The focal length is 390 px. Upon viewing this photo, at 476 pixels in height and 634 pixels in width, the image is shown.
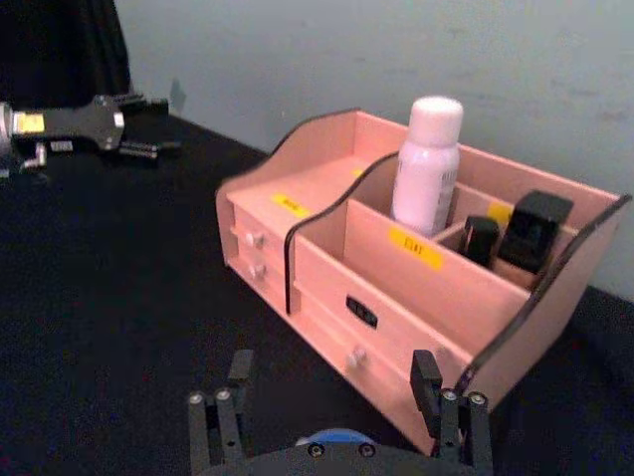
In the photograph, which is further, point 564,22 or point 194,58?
point 194,58

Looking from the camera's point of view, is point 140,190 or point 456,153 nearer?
point 456,153

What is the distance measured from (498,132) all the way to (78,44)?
36.01 inches

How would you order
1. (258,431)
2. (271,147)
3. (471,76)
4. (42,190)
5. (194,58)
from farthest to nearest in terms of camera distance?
(194,58) → (271,147) → (42,190) → (471,76) → (258,431)

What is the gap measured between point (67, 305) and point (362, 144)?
34.9 centimetres

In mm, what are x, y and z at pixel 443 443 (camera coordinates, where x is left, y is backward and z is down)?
(-38, -118, 62)

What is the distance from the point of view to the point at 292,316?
1.163 ft

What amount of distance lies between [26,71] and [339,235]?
871mm

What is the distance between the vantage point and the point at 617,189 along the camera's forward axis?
363 millimetres

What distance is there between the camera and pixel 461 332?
0.925 feet

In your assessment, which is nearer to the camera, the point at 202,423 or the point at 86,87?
the point at 202,423

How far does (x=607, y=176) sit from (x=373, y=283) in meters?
0.245

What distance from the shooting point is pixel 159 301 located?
0.379 meters

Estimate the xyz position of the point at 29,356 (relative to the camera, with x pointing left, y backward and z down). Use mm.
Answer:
(239, -321, 98)

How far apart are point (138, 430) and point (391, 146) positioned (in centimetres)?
34.4

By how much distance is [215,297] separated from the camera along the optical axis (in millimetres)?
385

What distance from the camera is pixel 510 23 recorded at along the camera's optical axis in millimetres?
369

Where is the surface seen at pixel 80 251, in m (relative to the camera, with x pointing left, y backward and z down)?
(0.270, -0.442, 0.015)

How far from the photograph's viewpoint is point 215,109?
770 millimetres

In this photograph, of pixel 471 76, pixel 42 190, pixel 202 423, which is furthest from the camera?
pixel 42 190

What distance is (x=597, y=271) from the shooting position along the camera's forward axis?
404 mm

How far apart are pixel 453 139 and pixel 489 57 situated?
186 mm

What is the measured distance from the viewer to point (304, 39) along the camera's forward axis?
21.60 inches
